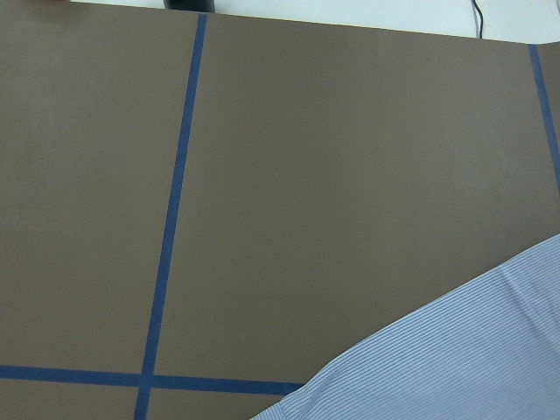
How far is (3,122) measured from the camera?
40.6 cm

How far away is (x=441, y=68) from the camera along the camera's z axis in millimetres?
470

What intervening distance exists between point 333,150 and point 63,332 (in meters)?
0.302

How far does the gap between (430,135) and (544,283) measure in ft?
0.604

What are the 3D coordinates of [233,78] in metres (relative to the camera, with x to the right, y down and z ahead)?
(-0.052, -0.146, 0.444)

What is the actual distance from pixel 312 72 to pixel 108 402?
0.377m

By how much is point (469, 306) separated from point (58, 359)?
0.361 meters

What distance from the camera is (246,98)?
0.437 meters

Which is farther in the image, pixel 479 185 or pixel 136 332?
pixel 479 185

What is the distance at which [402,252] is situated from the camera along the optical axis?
39.0 cm

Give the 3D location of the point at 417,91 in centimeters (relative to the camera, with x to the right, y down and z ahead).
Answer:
(15.4, -13.6, 45.6)

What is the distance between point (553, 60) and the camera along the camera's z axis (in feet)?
1.598

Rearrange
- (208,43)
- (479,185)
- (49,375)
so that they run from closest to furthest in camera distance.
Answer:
(49,375)
(479,185)
(208,43)

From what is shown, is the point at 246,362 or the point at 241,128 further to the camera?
the point at 241,128

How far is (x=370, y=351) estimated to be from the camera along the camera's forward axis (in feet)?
1.161

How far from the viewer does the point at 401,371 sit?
1.147 feet

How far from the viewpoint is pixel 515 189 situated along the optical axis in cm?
42.2

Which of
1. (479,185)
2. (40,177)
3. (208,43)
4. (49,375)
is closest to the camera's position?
(49,375)

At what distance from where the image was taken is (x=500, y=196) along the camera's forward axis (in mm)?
418

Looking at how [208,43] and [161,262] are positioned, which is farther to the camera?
[208,43]

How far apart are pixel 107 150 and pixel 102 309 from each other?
0.155 meters

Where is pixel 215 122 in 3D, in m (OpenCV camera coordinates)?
(-0.067, -0.093, 0.424)

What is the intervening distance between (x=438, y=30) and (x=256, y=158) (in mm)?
408
